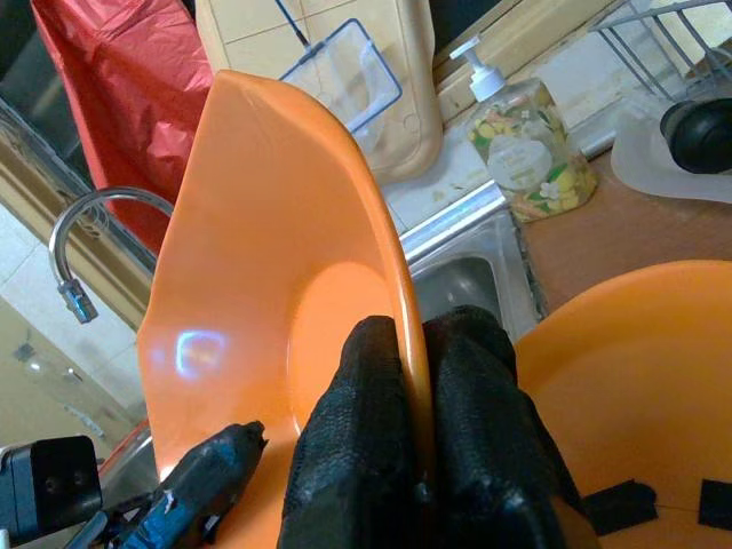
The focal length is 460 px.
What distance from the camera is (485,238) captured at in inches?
19.73

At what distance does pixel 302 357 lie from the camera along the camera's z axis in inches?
8.14

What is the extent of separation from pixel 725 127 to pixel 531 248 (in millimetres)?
178

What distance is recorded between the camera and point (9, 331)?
839mm

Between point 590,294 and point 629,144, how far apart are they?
26.5cm

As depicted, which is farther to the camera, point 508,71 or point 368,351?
point 508,71

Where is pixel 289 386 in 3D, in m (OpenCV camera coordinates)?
(-0.035, 0.055, 0.216)

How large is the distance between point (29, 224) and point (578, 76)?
854 millimetres

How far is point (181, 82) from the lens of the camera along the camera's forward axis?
63.9 cm

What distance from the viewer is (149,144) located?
27.29 inches

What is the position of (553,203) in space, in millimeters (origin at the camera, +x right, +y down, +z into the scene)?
(179, -63, 439)

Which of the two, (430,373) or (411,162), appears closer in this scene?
(430,373)

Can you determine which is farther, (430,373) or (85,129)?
(85,129)

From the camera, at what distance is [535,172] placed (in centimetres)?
42.8

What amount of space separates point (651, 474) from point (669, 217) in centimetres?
21.3

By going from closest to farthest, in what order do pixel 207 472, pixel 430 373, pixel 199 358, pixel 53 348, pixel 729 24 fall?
pixel 430 373, pixel 207 472, pixel 199 358, pixel 729 24, pixel 53 348

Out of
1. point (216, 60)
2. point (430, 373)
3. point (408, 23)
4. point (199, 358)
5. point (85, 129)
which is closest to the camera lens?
point (430, 373)

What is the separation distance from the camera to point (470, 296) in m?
0.526

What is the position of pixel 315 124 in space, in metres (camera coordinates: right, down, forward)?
(-0.011, -0.032, 0.101)

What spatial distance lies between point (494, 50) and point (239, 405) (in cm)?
48.0

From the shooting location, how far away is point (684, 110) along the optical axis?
30.8 cm

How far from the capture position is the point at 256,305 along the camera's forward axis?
0.218 m

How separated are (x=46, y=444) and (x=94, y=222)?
66.9 centimetres
